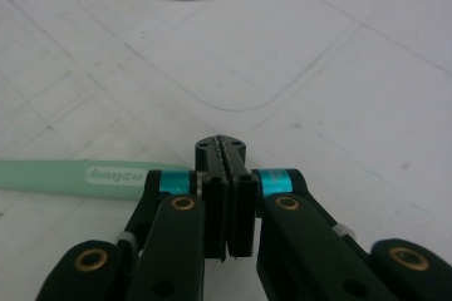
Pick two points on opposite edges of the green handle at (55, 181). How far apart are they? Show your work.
True size: about 1.3 cm
Endpoints: (55, 193), (57, 161)
Apparent size = sqrt((57 - 55)^2 + (193 - 161)^2) = 32 px
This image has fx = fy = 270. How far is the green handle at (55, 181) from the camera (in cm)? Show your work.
Distance = focal length * true size / apparent size = 270 * 1.3 / 32 = 11.0 cm
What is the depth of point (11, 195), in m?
0.109
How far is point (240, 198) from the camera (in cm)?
7.3
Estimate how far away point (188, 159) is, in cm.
11.4
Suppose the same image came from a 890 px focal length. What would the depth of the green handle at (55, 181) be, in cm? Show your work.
Distance = focal length * true size / apparent size = 890 * 1.3 / 32 = 36.2 cm
